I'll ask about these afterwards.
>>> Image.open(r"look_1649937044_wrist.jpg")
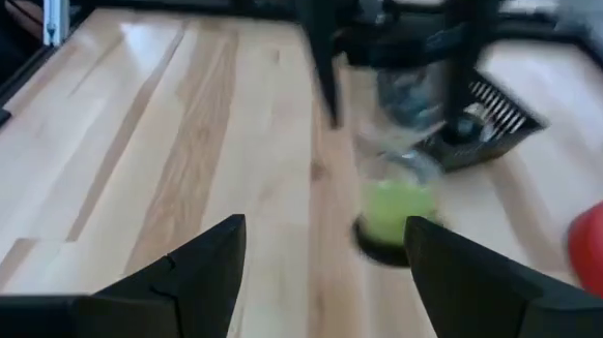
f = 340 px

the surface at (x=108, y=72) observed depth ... 391 mm.
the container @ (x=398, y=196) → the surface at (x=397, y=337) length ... 143 mm.
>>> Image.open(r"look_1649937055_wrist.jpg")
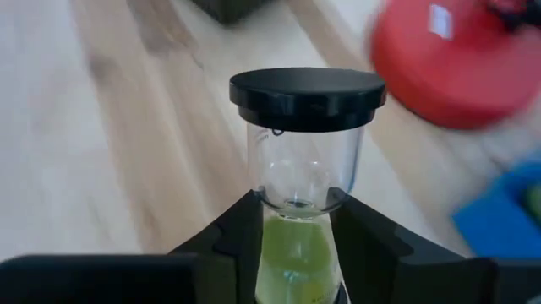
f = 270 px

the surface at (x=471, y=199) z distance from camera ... 196 mm.
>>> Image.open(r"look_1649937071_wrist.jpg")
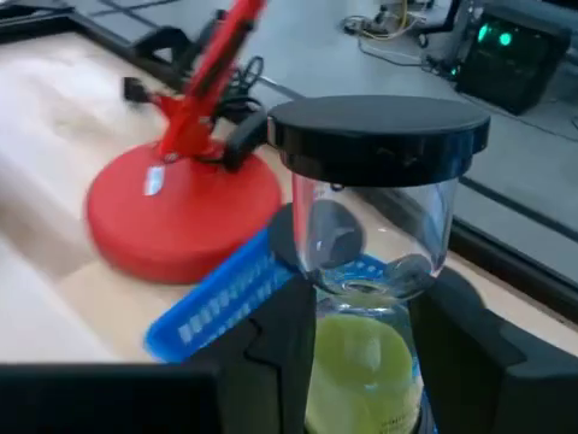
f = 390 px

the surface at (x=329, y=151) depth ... 69 mm.
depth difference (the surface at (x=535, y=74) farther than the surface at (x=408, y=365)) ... 2249 mm.
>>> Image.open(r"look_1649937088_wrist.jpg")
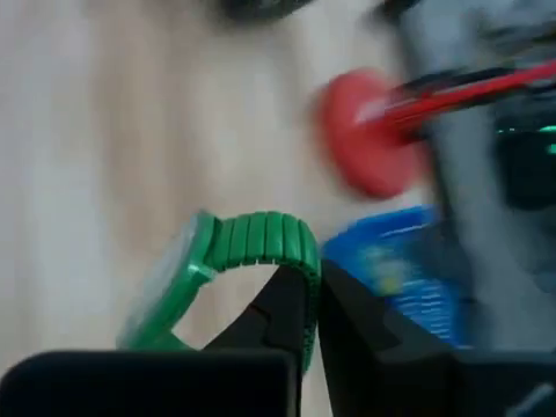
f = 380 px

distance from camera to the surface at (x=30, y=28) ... 235 mm.
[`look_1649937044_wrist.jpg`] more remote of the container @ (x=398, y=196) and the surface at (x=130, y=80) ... The surface at (x=130, y=80).
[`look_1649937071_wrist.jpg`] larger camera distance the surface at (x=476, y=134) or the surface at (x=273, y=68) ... The surface at (x=273, y=68).
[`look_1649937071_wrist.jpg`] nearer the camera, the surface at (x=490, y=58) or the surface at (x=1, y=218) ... The surface at (x=1, y=218).
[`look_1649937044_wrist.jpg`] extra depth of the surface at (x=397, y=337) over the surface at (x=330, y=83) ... 94 mm.
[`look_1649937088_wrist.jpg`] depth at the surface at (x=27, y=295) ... 209 mm.
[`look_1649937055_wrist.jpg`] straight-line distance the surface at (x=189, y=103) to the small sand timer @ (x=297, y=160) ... 149 mm.
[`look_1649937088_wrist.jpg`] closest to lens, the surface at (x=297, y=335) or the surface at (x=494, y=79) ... The surface at (x=297, y=335).
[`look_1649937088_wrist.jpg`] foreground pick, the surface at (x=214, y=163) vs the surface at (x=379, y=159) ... The surface at (x=214, y=163).
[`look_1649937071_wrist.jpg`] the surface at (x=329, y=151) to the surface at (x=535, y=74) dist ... 2895 mm.
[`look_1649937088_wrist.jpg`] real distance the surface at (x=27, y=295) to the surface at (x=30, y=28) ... 166 mm.
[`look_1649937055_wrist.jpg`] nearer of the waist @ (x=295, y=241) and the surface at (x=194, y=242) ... The surface at (x=194, y=242).
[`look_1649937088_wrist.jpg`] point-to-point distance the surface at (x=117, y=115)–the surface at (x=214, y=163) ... 77 mm.
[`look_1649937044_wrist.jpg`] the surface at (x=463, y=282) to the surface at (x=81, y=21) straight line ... 560 mm.
